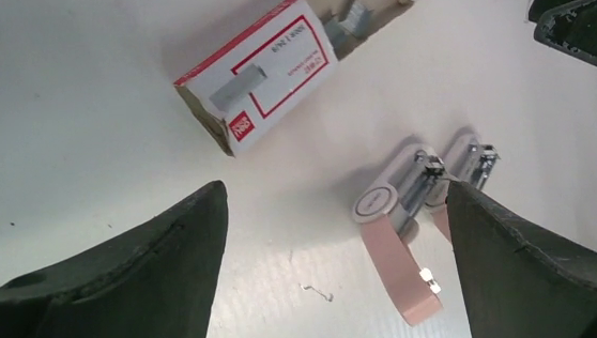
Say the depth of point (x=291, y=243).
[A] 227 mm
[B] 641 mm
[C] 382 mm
A
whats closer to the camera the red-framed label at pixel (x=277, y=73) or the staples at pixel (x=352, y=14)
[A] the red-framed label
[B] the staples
A
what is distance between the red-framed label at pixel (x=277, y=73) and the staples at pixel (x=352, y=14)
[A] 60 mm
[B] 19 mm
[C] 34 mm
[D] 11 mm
A
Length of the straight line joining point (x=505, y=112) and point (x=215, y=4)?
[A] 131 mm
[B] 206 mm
B
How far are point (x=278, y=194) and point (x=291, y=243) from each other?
25 mm
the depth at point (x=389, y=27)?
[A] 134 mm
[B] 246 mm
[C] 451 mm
B
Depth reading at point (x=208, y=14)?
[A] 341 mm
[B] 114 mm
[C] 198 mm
C
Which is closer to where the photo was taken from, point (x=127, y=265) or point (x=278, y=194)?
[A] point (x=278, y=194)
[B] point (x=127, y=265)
B
